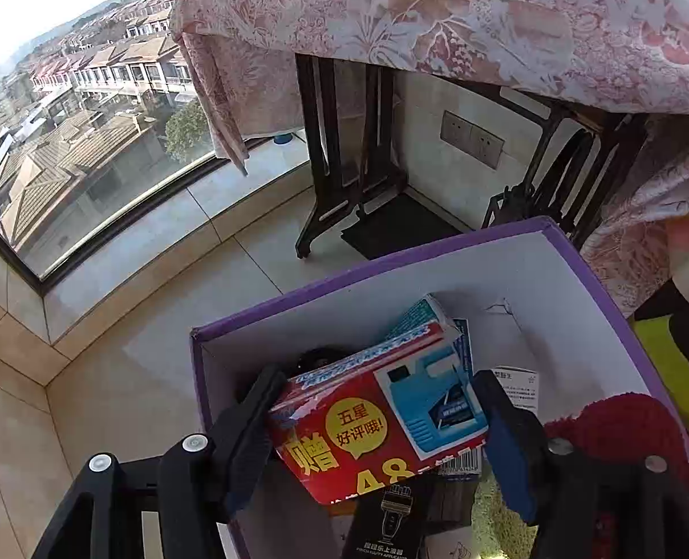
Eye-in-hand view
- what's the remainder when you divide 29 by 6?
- it's 5
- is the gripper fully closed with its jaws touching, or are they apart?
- apart, open around a box
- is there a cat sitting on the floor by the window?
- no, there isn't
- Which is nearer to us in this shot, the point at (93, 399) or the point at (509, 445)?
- The point at (509, 445).
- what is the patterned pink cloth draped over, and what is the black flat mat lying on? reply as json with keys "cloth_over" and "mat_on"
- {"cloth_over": "table", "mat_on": "floor"}
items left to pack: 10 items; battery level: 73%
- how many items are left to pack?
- 10 items
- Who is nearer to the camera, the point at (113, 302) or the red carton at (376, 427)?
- The red carton at (376, 427).
